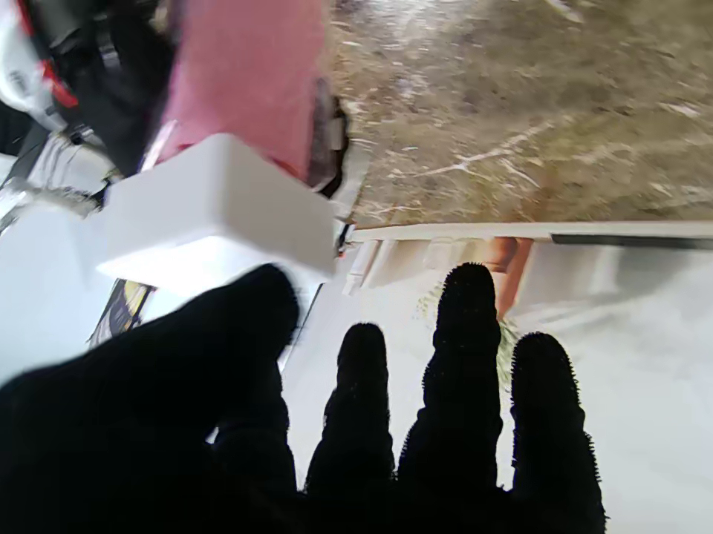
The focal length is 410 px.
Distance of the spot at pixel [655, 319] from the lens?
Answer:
Depth: 55.5 cm.
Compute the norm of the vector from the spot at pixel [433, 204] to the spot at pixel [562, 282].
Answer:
About 24.0 cm, straight-line.
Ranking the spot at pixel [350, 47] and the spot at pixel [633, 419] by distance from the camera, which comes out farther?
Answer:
The spot at pixel [633, 419], I'd say.
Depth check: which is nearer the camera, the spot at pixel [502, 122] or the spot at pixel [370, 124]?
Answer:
Closer: the spot at pixel [502, 122]
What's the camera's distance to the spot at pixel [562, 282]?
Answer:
The spot at pixel [562, 282] sits about 66.8 cm away.
